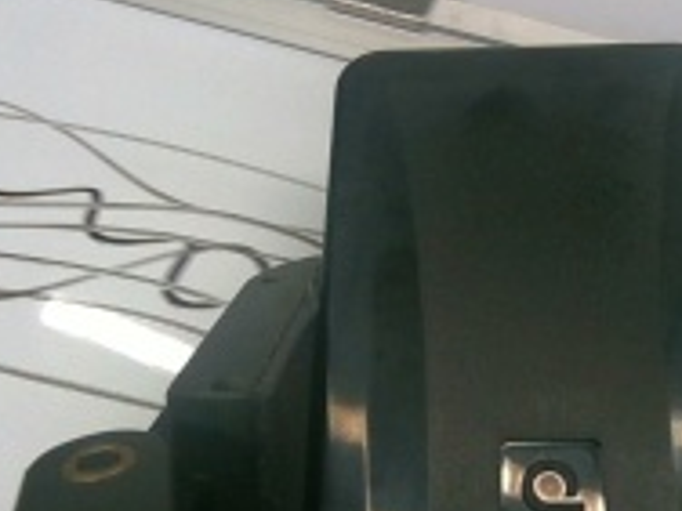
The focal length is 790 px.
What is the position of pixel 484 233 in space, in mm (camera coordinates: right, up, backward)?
(16, 2, -88)

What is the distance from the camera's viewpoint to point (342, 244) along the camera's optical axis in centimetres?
9.2

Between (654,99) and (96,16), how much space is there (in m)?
0.107

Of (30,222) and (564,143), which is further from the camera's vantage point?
(30,222)

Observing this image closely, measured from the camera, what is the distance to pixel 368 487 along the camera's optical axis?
0.076 meters

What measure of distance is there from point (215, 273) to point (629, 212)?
0.067m

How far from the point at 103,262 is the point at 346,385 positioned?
0.208 ft

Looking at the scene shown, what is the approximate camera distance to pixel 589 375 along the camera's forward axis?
0.077 m

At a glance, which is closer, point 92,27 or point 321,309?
point 321,309

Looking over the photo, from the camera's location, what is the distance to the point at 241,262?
0.128 metres

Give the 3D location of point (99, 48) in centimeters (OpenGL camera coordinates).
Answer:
(-4.2, 3.7, -15.4)

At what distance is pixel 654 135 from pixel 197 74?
0.281ft

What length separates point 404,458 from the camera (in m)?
0.076

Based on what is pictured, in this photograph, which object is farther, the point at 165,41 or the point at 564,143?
the point at 165,41

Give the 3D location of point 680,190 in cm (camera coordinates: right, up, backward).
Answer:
(3.9, 0.8, -8.7)

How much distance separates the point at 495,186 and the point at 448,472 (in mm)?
34

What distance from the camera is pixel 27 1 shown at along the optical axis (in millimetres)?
162

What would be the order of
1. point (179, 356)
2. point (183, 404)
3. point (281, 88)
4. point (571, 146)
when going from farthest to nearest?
point (281, 88)
point (179, 356)
point (571, 146)
point (183, 404)

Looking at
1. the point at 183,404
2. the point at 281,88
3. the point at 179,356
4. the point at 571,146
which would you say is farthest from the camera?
the point at 281,88

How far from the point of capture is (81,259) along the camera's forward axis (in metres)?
0.134

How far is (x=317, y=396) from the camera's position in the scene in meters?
0.083

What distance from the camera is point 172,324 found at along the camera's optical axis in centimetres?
12.5
